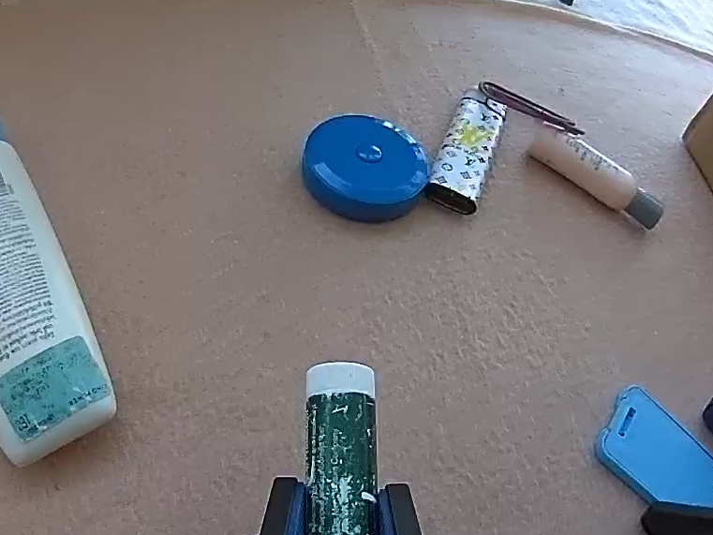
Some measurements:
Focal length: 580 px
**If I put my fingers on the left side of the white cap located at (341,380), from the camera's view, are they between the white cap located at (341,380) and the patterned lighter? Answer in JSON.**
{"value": "no"}

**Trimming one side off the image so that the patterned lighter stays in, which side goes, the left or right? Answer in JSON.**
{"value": "left"}

